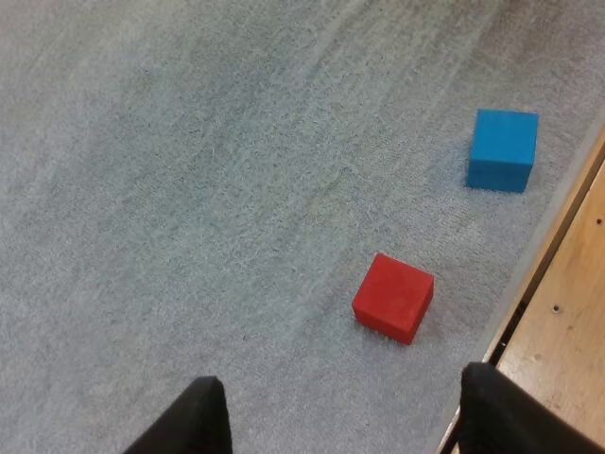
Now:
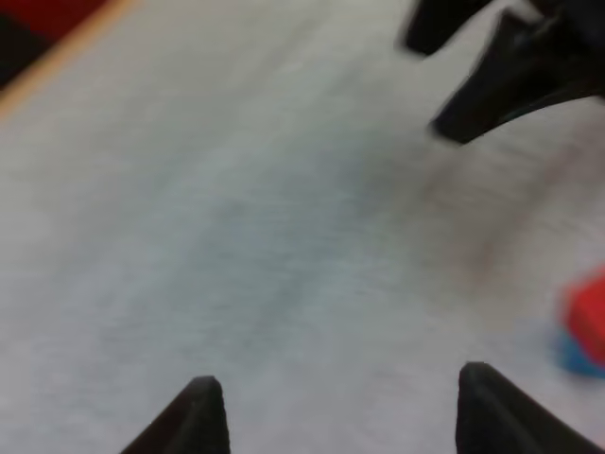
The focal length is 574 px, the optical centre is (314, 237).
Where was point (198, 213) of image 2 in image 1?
[104, 91]
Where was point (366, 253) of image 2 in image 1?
[279, 110]
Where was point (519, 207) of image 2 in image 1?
[425, 46]
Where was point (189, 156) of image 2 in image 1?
[87, 34]
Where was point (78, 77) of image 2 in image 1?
out of view
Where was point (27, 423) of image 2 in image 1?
out of view
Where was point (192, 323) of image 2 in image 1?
[111, 200]
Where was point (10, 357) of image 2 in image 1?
out of view
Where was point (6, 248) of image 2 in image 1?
out of view
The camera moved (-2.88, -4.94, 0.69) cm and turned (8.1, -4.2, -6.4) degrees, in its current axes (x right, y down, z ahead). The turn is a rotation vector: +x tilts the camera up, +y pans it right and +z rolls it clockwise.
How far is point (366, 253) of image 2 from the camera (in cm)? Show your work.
Same point in image 1: (279, 110)
Lens distortion: small
With the camera's turn undone = (279, 110) rotated by (-8.1, 4.2, 6.4) degrees = (331, 192)
Shift in y = 192 - 253 = -61 px
Pixels from centre = 192 - 237 = -45 px
Depth = (focal length * move down - pixels from centre * move ahead) / shift = (574 * (-4.94) - (-45) * 0.69) / (-61) = (-2835.56 - (-31.05)) / (-61) = -2804.51 / (-61) = 46.0 cm
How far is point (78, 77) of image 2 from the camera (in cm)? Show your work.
Same point in image 1: out of view, so can't triangulate
Depth ~ 65.0 cm
